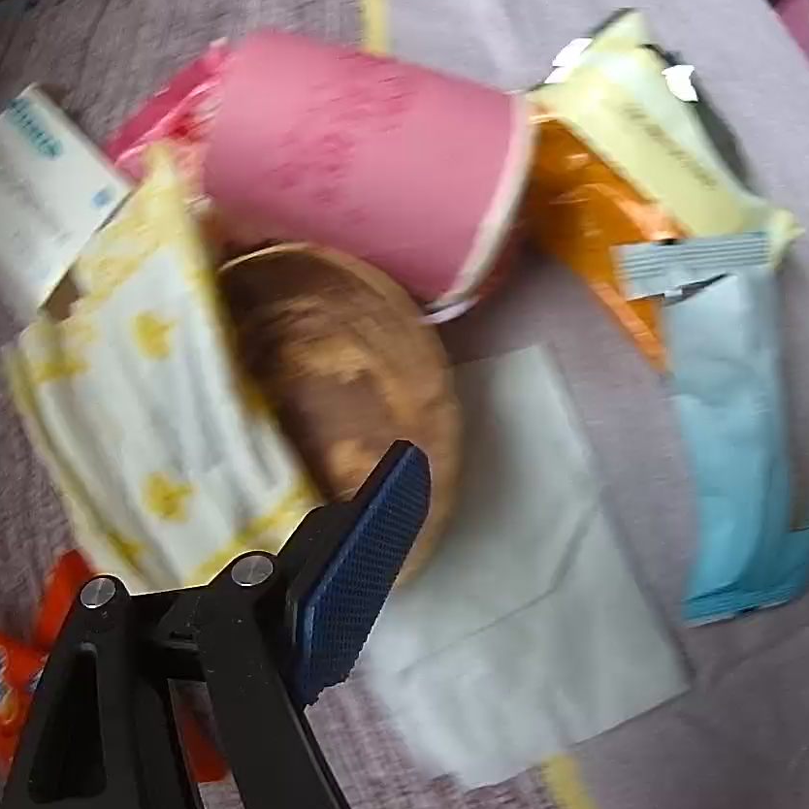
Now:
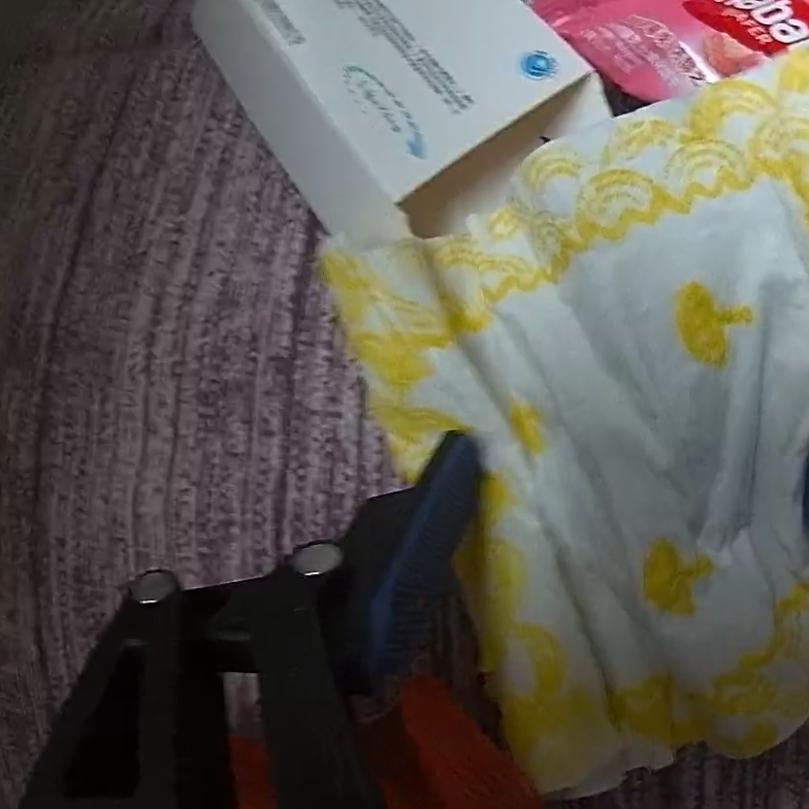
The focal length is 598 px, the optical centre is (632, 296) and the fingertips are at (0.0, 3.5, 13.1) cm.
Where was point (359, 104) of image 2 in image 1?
[20, 255]
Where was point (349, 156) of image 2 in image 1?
[19, 287]
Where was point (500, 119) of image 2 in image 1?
[82, 241]
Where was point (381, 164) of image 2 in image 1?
[32, 288]
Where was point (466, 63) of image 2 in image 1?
[67, 211]
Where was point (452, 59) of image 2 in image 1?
[61, 210]
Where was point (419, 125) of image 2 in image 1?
[46, 259]
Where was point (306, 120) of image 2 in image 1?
[2, 271]
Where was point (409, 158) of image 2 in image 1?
[43, 281]
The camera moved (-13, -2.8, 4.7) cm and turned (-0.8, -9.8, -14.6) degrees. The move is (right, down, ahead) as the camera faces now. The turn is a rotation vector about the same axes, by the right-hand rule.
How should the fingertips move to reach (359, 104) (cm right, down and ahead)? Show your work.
In image 1: (20, 255)
Lens distortion: too large to triangulate
Estimated depth ≈ 12.0 cm
Right of the camera ≈ -6.2 cm
Down from the camera ≈ -4.3 cm
Offset = (right, down, depth) - fingertips = (-6.2, -4.3, 12.0) - (0.0, 3.5, 13.1) = (-6.2, -7.8, -1.1) cm
Between the fingers? no
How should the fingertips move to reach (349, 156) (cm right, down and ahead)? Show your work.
In image 1: (19, 287)
Lens distortion: too large to triangulate
Estimated depth ≈ 11.8 cm
Right of the camera ≈ -6.2 cm
Down from the camera ≈ -3.1 cm
Offset = (right, down, depth) - fingertips = (-6.2, -3.1, 11.8) - (0.0, 3.5, 13.1) = (-6.2, -6.6, -1.3) cm
Between the fingers? no
